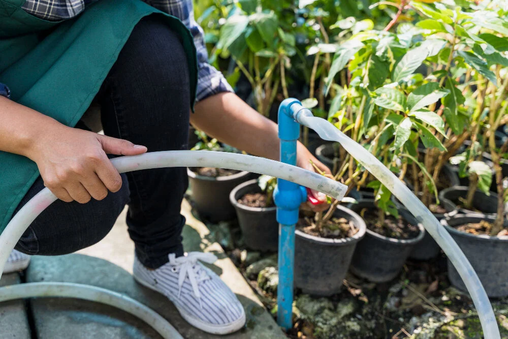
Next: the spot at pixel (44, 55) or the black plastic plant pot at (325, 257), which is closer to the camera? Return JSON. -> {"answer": "spot at pixel (44, 55)"}
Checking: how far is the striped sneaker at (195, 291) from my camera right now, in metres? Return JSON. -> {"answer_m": 1.409}
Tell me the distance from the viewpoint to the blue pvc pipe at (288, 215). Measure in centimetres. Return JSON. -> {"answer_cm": 132.6}
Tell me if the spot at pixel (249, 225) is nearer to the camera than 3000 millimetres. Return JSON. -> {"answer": true}
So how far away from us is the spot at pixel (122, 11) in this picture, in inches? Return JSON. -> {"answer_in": 47.5}
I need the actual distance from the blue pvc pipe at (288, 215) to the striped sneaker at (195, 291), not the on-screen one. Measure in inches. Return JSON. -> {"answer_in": 10.1}
